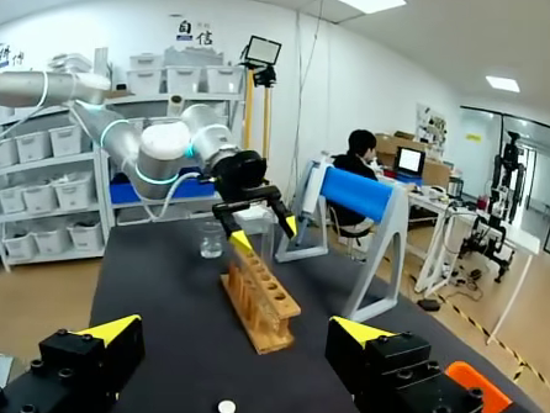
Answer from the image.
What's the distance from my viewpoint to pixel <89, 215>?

1926 mm

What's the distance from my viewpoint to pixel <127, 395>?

256 mm

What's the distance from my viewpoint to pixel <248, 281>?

484 mm

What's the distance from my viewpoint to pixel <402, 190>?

412 mm

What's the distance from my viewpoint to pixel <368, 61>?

3140 mm

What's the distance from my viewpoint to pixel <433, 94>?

4009 mm

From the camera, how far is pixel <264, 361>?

368 mm

